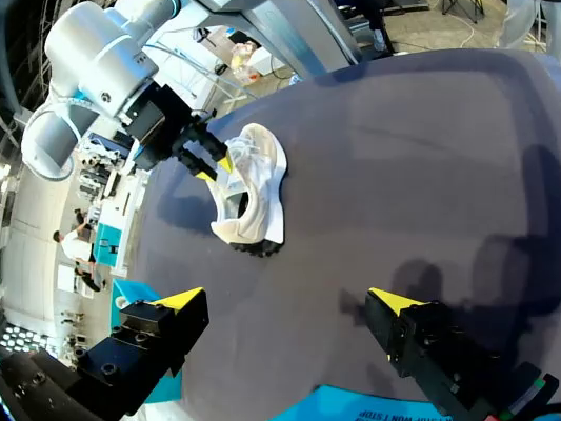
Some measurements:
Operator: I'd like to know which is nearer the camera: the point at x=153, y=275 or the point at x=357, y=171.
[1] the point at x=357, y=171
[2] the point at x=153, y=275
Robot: [1]
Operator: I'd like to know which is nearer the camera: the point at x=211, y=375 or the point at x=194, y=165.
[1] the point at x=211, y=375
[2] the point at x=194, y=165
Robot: [2]
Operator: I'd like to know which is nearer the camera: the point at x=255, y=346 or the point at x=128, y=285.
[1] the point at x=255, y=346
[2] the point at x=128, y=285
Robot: [1]
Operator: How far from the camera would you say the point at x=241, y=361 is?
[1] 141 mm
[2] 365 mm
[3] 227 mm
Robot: [2]
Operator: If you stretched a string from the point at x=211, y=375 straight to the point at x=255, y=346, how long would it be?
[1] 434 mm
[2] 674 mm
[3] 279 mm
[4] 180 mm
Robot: [4]
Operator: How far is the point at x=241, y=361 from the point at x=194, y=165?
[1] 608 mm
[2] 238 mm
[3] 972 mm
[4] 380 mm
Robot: [4]
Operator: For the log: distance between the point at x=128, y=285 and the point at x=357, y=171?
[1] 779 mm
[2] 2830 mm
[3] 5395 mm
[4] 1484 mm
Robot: [1]
